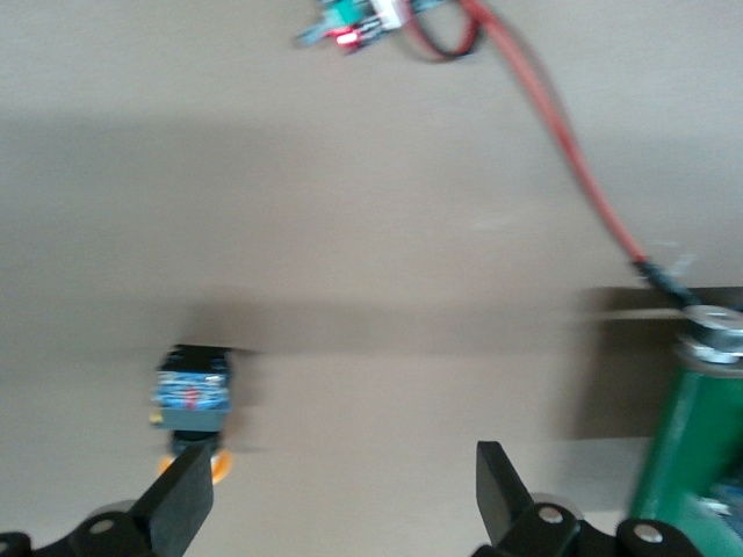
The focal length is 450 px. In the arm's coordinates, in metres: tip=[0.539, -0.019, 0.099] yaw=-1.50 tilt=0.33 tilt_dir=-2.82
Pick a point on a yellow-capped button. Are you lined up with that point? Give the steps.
Yellow-capped button: pixel (192, 400)
Spot straight below the gripper: (341, 318)
Error right in the picture ≈ -0.083 m
Error up in the picture ≈ -0.032 m
Picture right, in the arm's axes = (cos(yaw), sin(yaw)) = (cos(-1.50), sin(-1.50)) = (0.071, -0.997)
Picture up, in the arm's axes = (-sin(yaw), cos(yaw)) = (0.997, 0.071)
Move = error right × picture right + error up × picture up = -0.083 × (0.071, -0.997) + (-0.032) × (0.997, 0.071) = (-0.038, 0.080) m
New position = tip + move = (0.539, -0.019) + (-0.038, 0.080) = (0.501, 0.061) m
Distance to move = √((-0.038)² + 0.080²) = 0.089 m
Lined up (within 0.02 m)? 0.089 ≥ 0.02, so no
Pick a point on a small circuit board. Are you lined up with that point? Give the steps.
Small circuit board: pixel (359, 22)
Spot straight below the gripper: (341, 318)
Error right in the picture ≈ 0.014 m
Error up in the picture ≈ 0.150 m
Picture right, in the arm's axes = (cos(yaw), sin(yaw)) = (cos(-1.50), sin(-1.50)) = (0.071, -0.997)
Picture up, in the arm's axes = (-sin(yaw), cos(yaw)) = (0.997, 0.071)
Move = error right × picture right + error up × picture up = 0.014 × (0.071, -0.997) + 0.150 × (0.997, 0.071) = (0.151, -0.003) m
New position = tip + move = (0.539, -0.019) + (0.151, -0.003) = (0.690, -0.022) m
Distance to move = √(0.151² + (-0.003)²) = 0.151 m
Lined up (within 0.02 m)? 0.151 ≥ 0.02, so no
